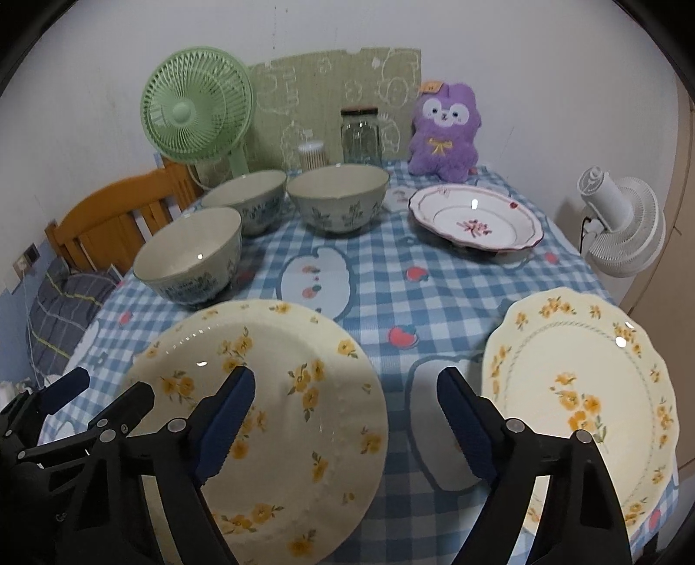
Work out whether the spot at (479,251) or the spot at (418,98) is the more distant one.

The spot at (418,98)

How much extra distance from the camera does the spot at (222,152) have compared with the spot at (374,279), in centimetres?

10.7 centimetres

Distance of the spot at (341,229) from the lens, in centimetres?

30.1 centimetres

How far do you reckon the spot at (374,279) is from the spot at (222,152), in centimetres?

34.5 centimetres

How much distance separates the camera from the spot at (424,473), in centimetres?

13.2 centimetres

How far is the spot at (367,419) from where the picture was taken, in centimetres?

13.3 centimetres

